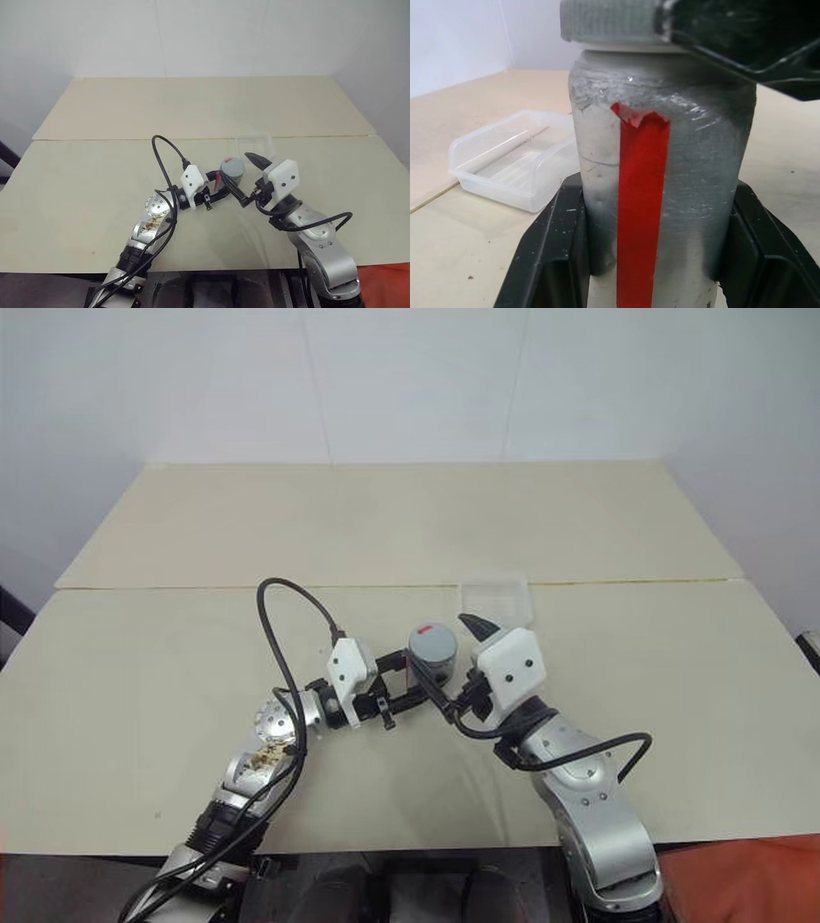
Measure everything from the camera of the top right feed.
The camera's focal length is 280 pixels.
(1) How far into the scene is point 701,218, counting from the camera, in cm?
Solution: 6.2
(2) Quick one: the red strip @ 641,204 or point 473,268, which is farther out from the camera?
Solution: point 473,268
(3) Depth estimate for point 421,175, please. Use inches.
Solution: 11.0
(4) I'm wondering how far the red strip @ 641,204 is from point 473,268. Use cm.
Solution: 16.5
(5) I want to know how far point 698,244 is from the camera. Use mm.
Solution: 66
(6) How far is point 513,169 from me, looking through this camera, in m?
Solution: 0.281
